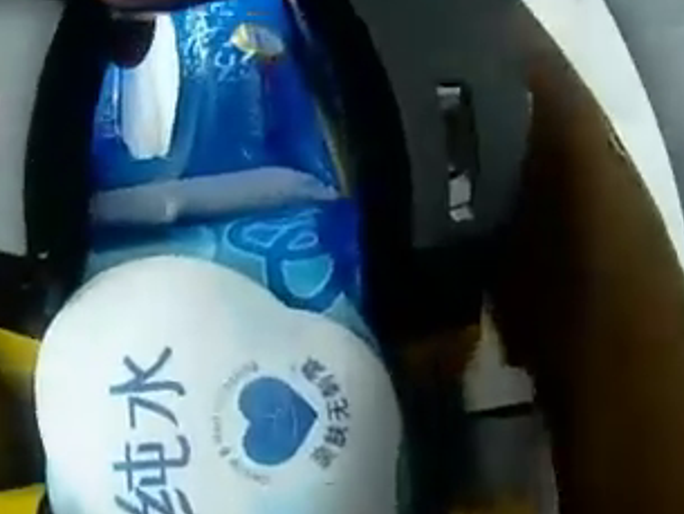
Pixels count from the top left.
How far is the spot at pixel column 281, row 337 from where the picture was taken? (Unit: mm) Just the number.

90

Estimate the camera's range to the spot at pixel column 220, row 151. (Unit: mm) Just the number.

119

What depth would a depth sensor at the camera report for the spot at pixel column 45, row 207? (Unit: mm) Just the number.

75

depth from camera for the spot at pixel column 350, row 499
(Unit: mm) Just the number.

81

